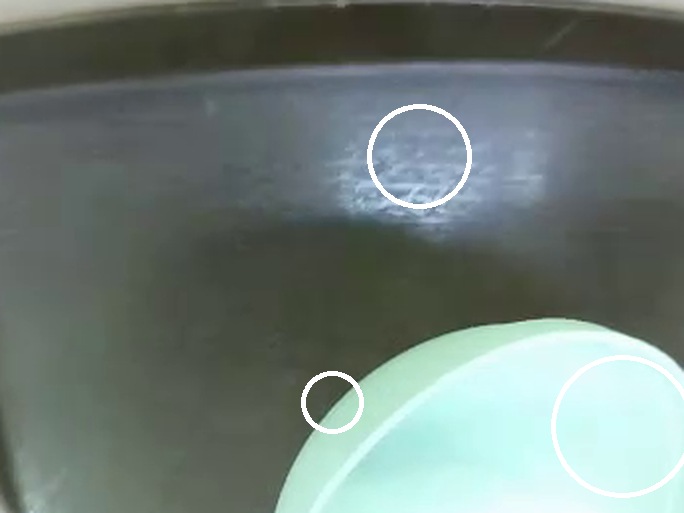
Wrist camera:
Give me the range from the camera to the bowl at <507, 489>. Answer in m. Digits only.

0.197

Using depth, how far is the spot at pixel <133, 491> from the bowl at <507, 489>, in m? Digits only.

0.126

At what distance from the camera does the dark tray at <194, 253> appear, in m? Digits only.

0.215

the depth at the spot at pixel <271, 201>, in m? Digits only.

0.216

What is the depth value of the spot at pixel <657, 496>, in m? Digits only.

0.198

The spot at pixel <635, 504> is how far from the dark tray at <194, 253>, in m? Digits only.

0.157

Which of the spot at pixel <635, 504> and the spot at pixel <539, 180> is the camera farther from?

spot at pixel <539, 180>

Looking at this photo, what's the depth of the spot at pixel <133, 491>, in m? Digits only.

0.230

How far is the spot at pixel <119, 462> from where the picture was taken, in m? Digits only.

0.227

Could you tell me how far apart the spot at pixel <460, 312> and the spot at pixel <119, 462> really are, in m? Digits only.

0.126

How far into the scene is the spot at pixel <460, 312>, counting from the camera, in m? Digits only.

0.239

